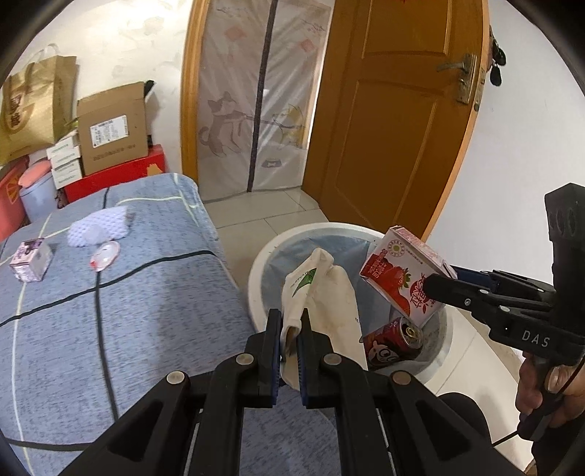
Do you see a crumpled paper bag anywhere? Answer yes or no. Yes.
how far away is the blue counter seen at 146,311 from the surface at 109,173
Measure in centimetres. No need to be exact. 66 cm.
